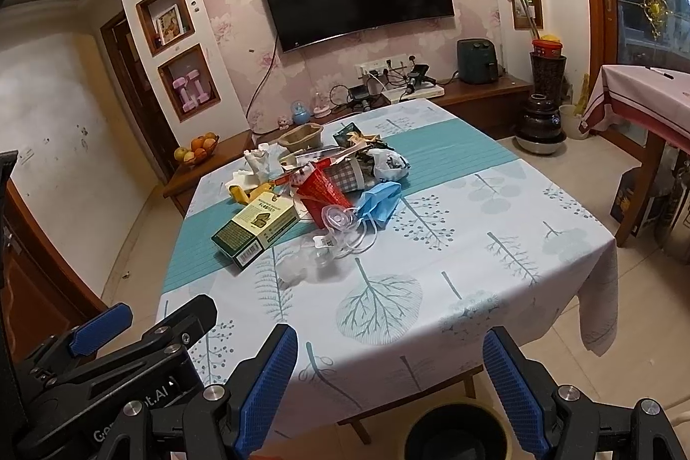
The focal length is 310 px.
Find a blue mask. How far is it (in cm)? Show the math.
Pixel: (376, 204)
Opposite edges: (363, 192), (395, 208)
Span in the image = √((395 - 363)² + (208 - 192)²) = 36 px
Real span ≈ 5.4 cm
Distance from the camera = focal length · real span / span in the image = 310 · 5.4 / 36 = 46.5 cm
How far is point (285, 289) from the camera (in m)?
0.393
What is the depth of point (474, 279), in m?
0.356
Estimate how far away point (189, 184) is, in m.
1.432
